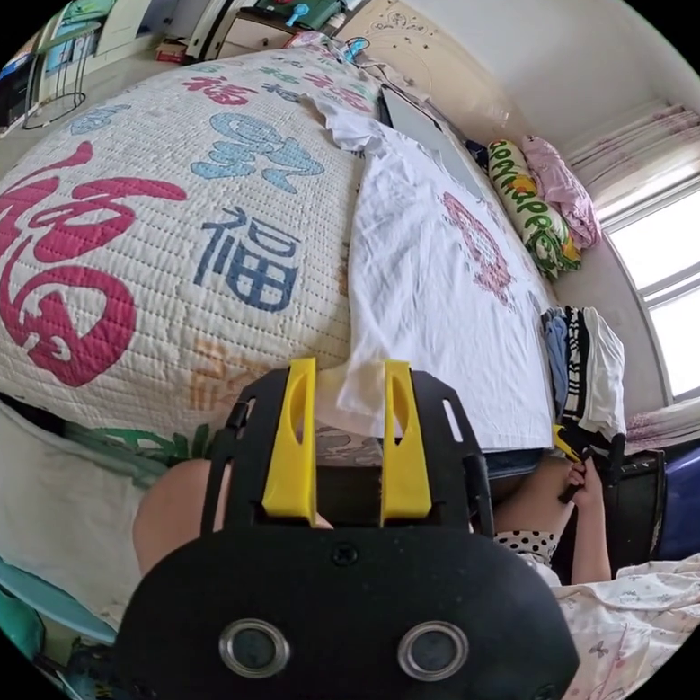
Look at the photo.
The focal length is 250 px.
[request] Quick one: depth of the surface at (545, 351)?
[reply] Roughly 0.836 meters from the viewpoint.
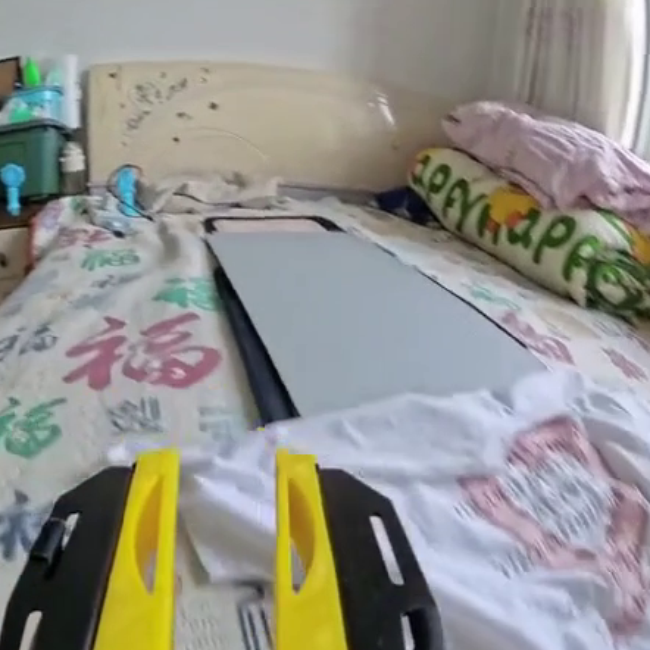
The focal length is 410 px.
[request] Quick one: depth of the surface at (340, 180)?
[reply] Roughly 2.524 meters from the viewpoint.
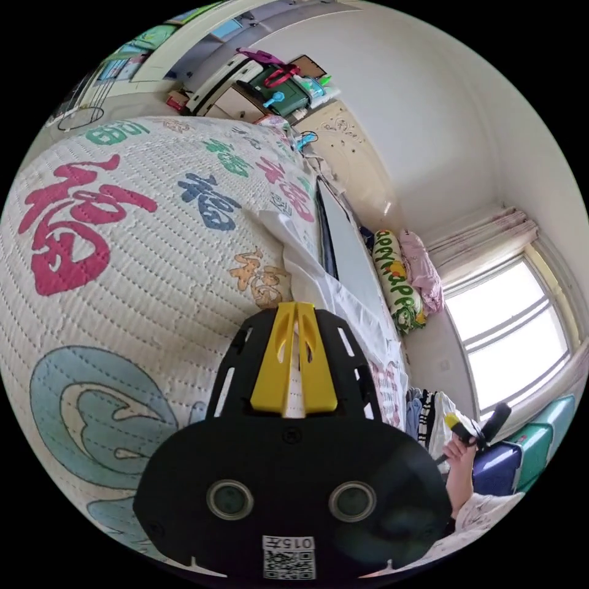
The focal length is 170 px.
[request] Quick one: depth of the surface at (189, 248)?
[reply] Roughly 0.158 meters from the viewpoint.
